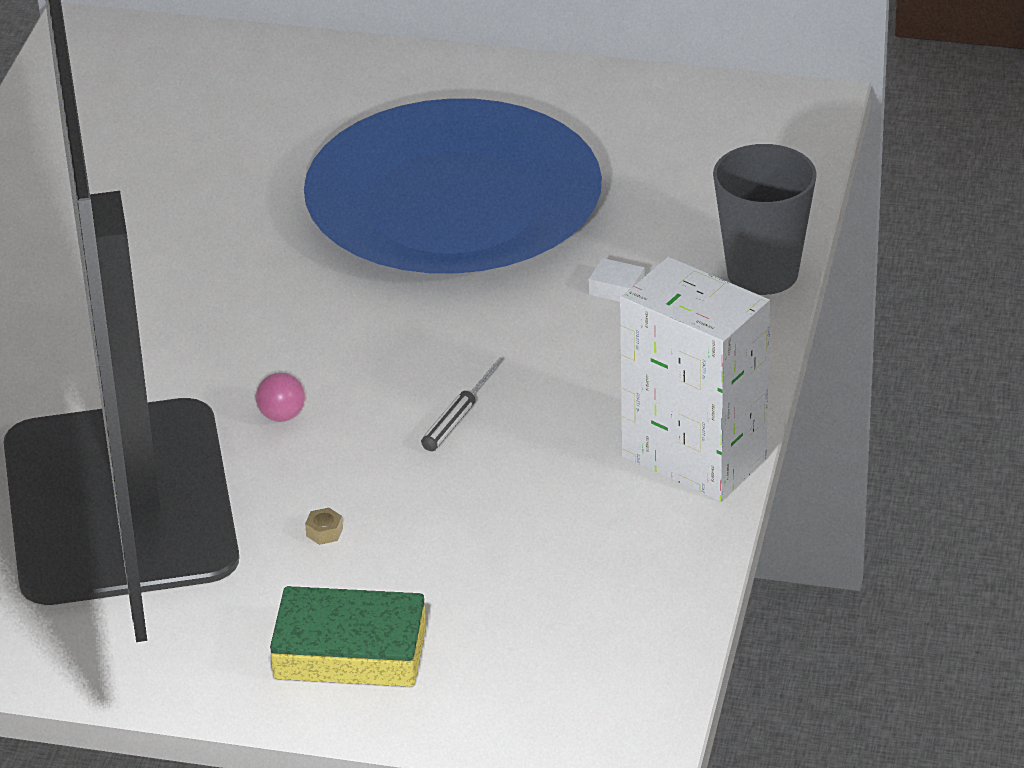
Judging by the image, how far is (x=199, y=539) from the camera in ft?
8.991

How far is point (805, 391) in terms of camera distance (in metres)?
3.457

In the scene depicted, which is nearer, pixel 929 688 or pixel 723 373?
pixel 723 373

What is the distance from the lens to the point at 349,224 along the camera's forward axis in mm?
3050

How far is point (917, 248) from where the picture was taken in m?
4.050

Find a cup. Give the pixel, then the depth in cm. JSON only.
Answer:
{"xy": [764, 214], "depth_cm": 290.8}

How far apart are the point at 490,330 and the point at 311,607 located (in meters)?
0.395

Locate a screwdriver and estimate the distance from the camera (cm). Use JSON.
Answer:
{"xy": [453, 415], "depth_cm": 284.2}

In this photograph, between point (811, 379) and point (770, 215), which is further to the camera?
point (811, 379)

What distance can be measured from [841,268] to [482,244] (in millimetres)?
464

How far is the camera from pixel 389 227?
3058 millimetres

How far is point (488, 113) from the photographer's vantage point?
316.0 cm

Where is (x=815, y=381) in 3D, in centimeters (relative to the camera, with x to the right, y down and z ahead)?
(29.5, -0.2, 344.6)

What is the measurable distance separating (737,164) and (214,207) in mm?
468

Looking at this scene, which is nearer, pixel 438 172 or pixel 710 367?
pixel 710 367

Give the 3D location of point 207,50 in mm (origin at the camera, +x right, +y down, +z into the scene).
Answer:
(-283, -310, 3286)

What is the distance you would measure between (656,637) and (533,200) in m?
0.560

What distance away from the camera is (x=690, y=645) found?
8.683 ft

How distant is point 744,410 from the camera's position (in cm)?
274.4
